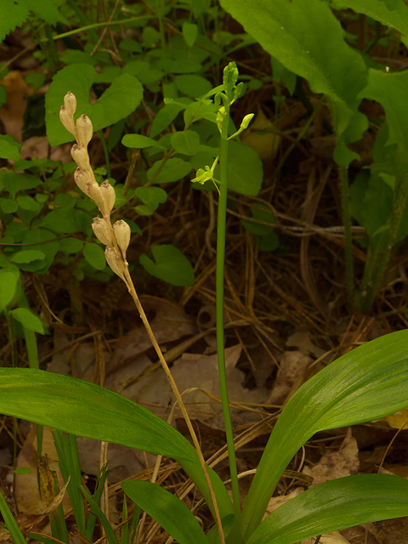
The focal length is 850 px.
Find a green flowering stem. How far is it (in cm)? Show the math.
Position in the image: (219, 284)
Edges: (229, 63), (236, 535)
Span in pixels = sqrt((236 - 229)^2 + (535 - 63)^2) = 472 px
Physical span: about 15.0 cm
Distance = focal length * physical span / span in pixels = 850 * 15.0 / 472 = 27.0 cm
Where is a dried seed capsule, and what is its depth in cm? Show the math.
Position in the image: (121, 235)
Edges: (120, 219), (124, 256)
Span in pixels = sqrt((124 - 120)^2 + (256 - 219)^2) = 37 px
Physical span: about 1.0 cm
Distance = focal length * physical span / span in pixels = 850 * 1.0 / 37 = 23.0 cm
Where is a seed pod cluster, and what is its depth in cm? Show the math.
Position in the image: (95, 189)
Edges: (66, 94), (124, 278)
Span in pixels = sqrt((124 - 66)^2 + (278 - 94)^2) = 193 px
Physical span: about 5.3 cm
Distance = focal length * physical span / span in pixels = 850 * 5.3 / 193 = 23.3 cm
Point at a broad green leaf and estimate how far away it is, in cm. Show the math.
Position in the image: (81, 89)
Edges: (46, 109), (142, 89)
Span in pixels = sqrt((142 - 46)^2 + (109 - 89)^2) = 98 px
Physical span: about 4.0 cm
Distance = focal length * physical span / span in pixels = 850 * 4.0 / 98 = 34.7 cm
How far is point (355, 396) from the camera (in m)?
0.279
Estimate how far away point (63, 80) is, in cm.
35.2
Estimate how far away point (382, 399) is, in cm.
27.0
